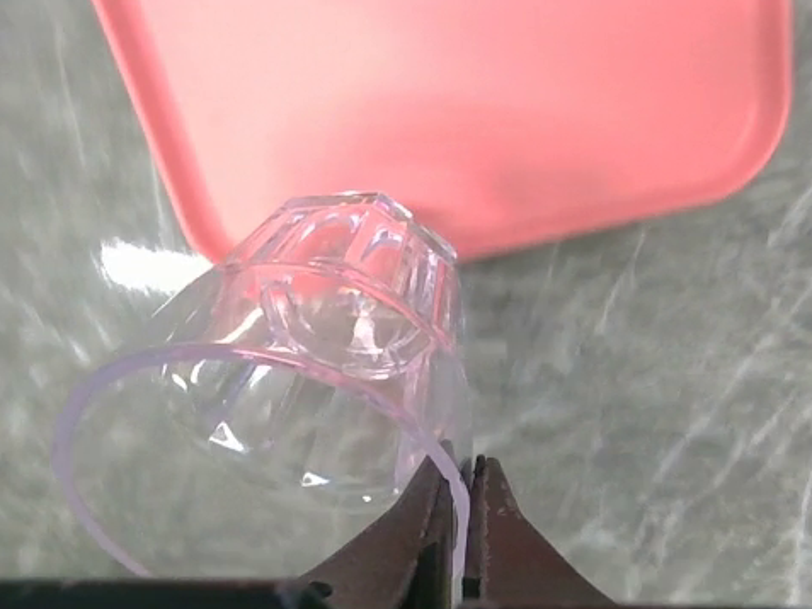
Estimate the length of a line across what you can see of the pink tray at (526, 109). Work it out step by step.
True size ≈ 22.4 cm
Edges: (140, 119), (785, 119)
Size in pixels = 785 - 140 = 645 px
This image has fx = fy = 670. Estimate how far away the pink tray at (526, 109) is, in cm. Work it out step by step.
Distance = focal length * true size / size in pixels = 670 * 22.4 / 645 = 23.3 cm
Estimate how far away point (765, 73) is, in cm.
23.8
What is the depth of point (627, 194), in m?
0.253
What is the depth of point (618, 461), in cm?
30.5
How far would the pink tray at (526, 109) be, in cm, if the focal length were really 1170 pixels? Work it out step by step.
Distance = focal length * true size / size in pixels = 1170 * 22.4 / 645 = 40.6 cm
